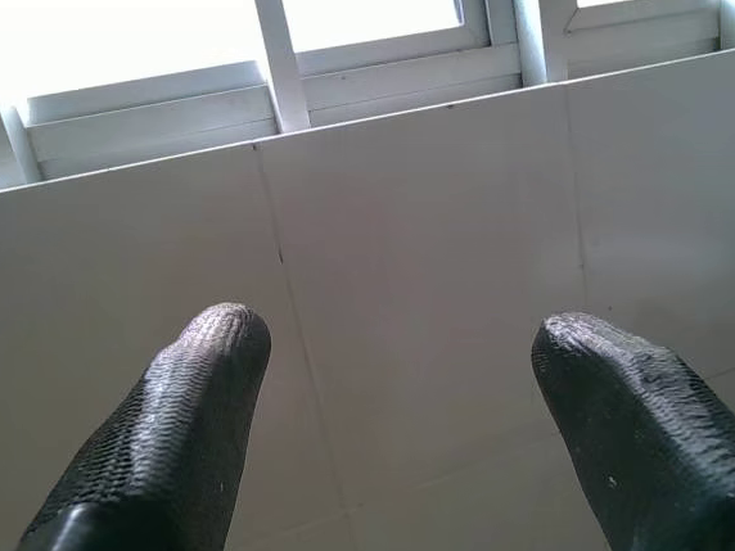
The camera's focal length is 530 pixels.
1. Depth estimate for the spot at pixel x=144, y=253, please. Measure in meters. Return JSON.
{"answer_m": 0.272}
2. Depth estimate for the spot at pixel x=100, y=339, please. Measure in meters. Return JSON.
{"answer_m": 0.277}
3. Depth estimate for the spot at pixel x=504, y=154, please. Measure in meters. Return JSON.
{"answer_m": 0.314}
